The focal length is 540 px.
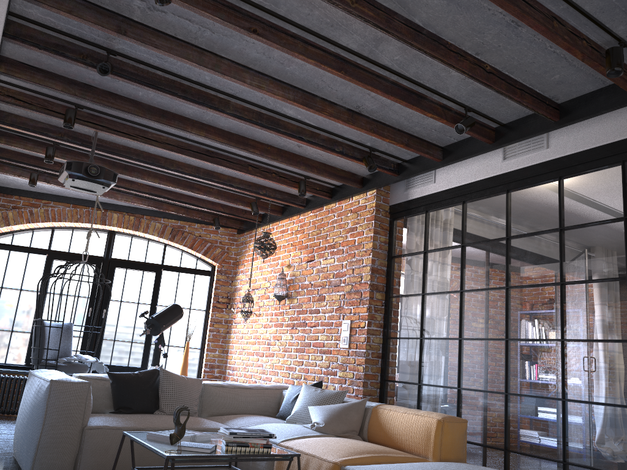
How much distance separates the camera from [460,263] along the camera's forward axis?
14.4ft

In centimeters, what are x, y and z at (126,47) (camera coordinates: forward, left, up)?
(343, 118, 121)

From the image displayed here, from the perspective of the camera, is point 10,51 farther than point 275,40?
Yes

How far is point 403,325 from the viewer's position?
4.79 meters

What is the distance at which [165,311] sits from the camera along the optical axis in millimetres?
6345

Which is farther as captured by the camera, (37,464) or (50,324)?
(50,324)

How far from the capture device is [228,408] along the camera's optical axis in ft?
16.0

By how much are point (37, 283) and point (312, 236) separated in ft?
133

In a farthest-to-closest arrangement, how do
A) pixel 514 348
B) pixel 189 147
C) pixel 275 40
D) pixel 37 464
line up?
1. pixel 189 147
2. pixel 514 348
3. pixel 37 464
4. pixel 275 40

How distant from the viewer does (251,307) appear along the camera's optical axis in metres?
6.30

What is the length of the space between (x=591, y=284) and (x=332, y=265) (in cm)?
261

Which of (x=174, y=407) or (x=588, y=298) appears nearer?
(x=588, y=298)

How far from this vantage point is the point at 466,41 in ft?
10.0

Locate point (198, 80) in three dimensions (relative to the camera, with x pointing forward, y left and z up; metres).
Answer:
(3.76, 0.80, 1.09)

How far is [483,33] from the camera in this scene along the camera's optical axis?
2.97 meters

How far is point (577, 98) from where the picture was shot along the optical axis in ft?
11.6

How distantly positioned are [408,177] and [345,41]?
6.10ft

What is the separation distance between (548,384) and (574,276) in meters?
0.73

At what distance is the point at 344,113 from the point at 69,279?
3662 millimetres

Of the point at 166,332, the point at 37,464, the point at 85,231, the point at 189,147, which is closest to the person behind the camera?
the point at 37,464

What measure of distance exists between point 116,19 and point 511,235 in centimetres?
301

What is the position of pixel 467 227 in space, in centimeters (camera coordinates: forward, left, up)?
(440, -125, 9)

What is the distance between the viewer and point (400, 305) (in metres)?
4.87
